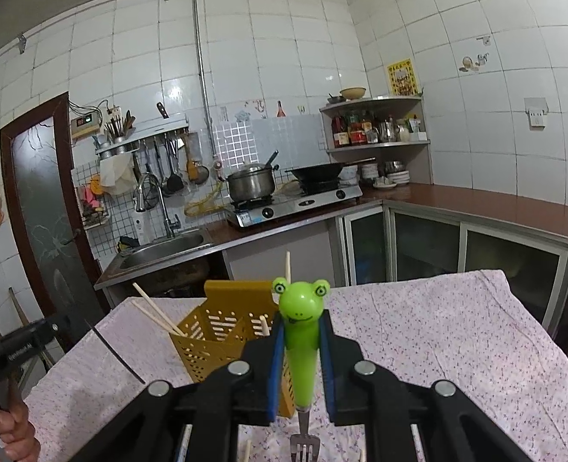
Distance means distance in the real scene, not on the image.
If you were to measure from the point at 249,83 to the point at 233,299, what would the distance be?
1.641 meters

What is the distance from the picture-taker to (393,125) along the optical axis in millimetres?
1586

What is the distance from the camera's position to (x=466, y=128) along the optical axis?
125.7cm

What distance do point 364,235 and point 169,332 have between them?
4.149 ft

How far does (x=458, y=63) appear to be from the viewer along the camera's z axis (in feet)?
3.669

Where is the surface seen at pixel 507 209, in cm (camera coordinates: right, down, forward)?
(98.3, -11.5, 85.6)

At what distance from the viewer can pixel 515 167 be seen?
1.018 meters

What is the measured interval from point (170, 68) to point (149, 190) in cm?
80.3

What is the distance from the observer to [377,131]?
5.459 ft

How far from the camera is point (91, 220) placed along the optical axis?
1182 millimetres

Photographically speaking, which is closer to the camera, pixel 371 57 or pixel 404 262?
pixel 404 262

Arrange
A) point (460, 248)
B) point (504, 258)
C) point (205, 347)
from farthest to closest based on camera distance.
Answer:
point (460, 248) → point (504, 258) → point (205, 347)

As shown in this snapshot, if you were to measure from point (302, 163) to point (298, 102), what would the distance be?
1.492 feet

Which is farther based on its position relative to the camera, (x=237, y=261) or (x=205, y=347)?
(x=237, y=261)

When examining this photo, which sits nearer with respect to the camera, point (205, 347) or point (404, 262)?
point (205, 347)

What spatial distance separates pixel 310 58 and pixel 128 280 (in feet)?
6.156

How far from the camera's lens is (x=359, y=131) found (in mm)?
1679

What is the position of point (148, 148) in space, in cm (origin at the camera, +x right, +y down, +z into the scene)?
(-79.7, -49.4, 135.2)

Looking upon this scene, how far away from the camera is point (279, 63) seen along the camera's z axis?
160.9 centimetres

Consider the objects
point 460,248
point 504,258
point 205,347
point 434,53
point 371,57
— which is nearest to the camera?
point 205,347

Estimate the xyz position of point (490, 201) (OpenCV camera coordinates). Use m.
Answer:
(1.021, -0.167, 1.012)

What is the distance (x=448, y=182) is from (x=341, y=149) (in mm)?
779

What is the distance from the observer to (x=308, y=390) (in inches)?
4.65
